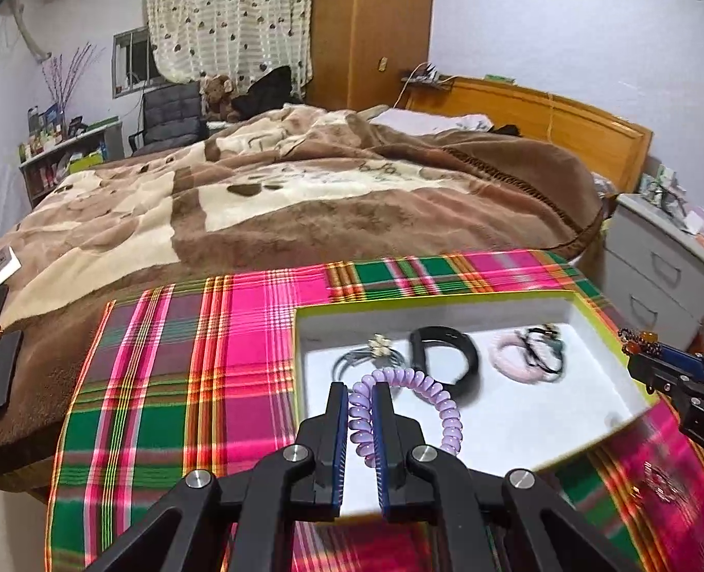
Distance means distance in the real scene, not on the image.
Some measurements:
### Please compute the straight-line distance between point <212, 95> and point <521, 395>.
Roughly 243.3 centimetres

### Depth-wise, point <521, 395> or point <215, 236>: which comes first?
Point <521, 395>

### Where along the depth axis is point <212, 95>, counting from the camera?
Roughly 180.0 centimetres

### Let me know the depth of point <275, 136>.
Roughly 106.7 centimetres

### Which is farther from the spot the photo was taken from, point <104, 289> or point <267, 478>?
Point <104, 289>

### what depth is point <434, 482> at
Roughly 6.5 centimetres

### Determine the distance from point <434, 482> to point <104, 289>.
Roughly 52.4 centimetres

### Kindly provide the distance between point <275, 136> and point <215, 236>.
Roughly 74.4 centimetres

